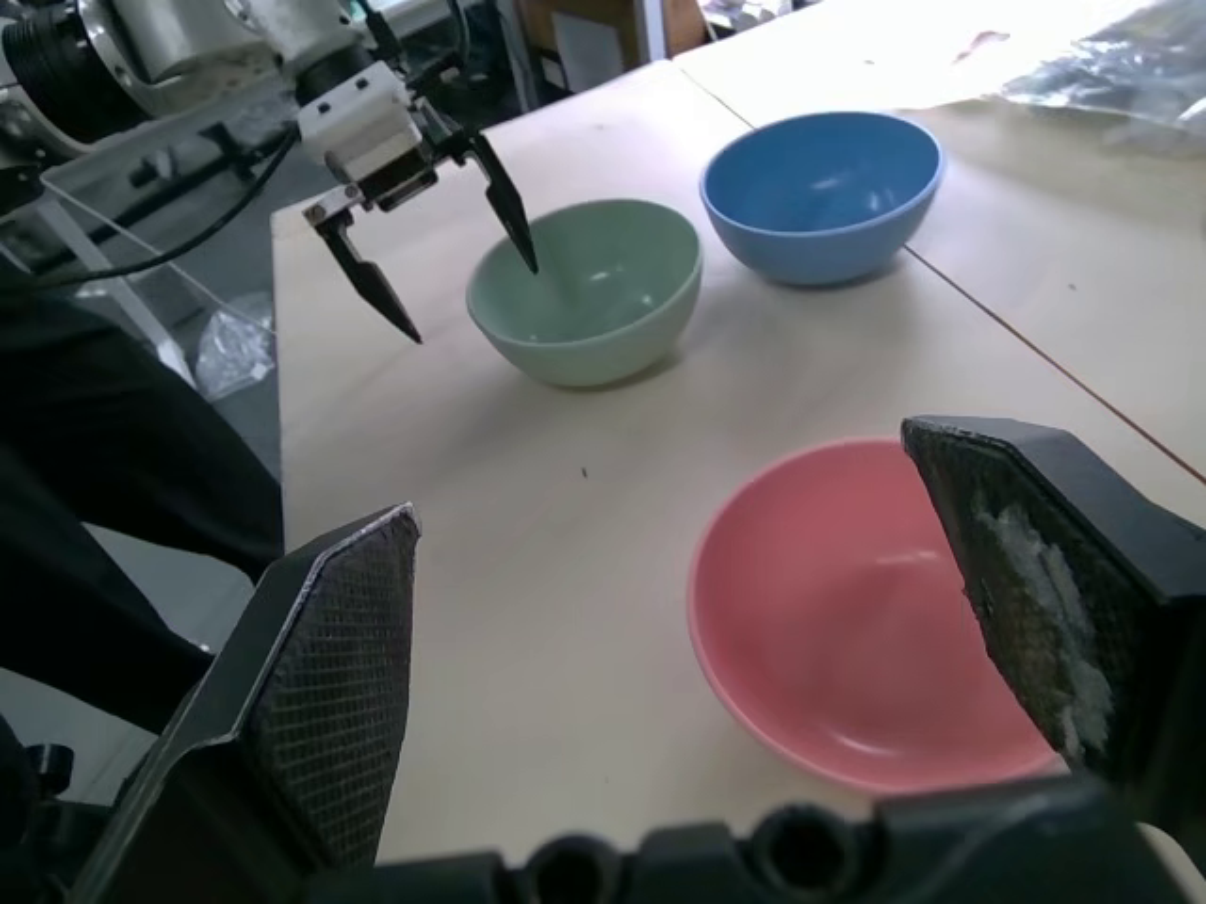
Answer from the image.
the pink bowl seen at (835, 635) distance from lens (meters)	0.28
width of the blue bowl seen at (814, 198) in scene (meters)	0.13
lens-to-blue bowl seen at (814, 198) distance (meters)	0.47
